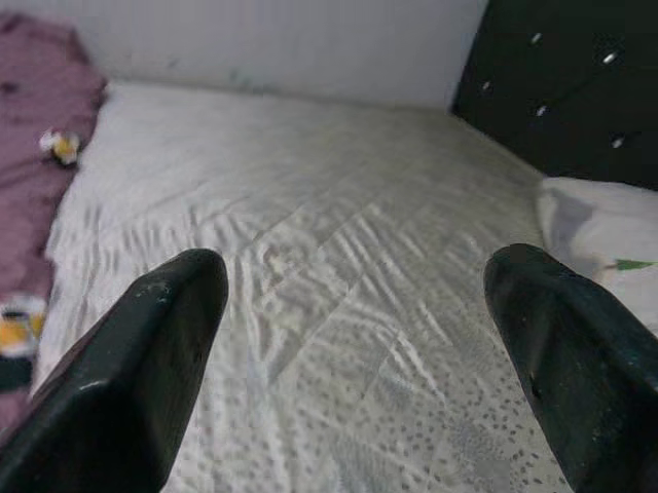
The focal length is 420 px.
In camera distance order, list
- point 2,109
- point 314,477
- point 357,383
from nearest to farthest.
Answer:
point 314,477, point 357,383, point 2,109

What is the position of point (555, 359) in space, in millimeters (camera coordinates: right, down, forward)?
(40, 20, 74)

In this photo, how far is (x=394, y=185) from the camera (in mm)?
1011

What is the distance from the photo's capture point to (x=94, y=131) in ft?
3.03

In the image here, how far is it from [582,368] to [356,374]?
19.07 inches

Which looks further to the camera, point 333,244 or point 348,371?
point 333,244

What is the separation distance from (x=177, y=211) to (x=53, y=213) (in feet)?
0.62

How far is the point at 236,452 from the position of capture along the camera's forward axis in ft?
1.38

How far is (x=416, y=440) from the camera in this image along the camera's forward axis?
47.1cm

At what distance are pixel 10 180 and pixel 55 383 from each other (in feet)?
2.63

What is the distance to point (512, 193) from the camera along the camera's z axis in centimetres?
113.1

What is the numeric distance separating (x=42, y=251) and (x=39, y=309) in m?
0.12

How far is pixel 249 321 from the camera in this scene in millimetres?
567

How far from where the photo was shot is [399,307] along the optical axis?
0.65 m

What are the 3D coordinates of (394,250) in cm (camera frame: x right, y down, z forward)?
(11.5, 0.6, 78.2)

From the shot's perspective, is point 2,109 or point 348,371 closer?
point 348,371

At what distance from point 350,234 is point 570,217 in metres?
0.46

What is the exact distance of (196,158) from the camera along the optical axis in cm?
91.9

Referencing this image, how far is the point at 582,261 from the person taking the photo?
711mm

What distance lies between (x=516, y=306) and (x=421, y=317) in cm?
57.0

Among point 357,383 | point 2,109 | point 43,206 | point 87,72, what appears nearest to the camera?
point 357,383

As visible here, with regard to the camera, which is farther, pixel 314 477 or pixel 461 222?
pixel 461 222

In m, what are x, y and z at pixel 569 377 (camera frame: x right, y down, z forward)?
(0.040, 0.022, 0.070)
